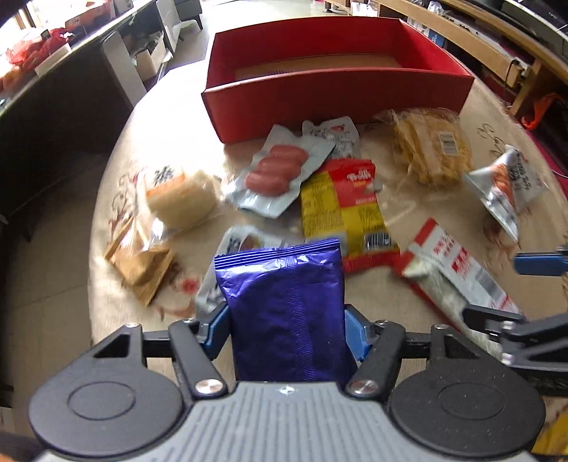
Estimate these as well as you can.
Q: If I'm looking through this camera, how far away is the wrapped pale bun @ 177,195? (Unit: millimetres)
A: 179
Q: Camera distance of the open red cardboard box @ 337,96? (Unit: millimetres)
A: 208
Q: which of the cloth-covered tabletop @ 106,249 and the shiny purple foil snack pouch @ 284,302 does the camera see from farther away
A: cloth-covered tabletop
Q: Estimate how far from the lens point 374,58 is. (Unit: millimetres)
A: 300
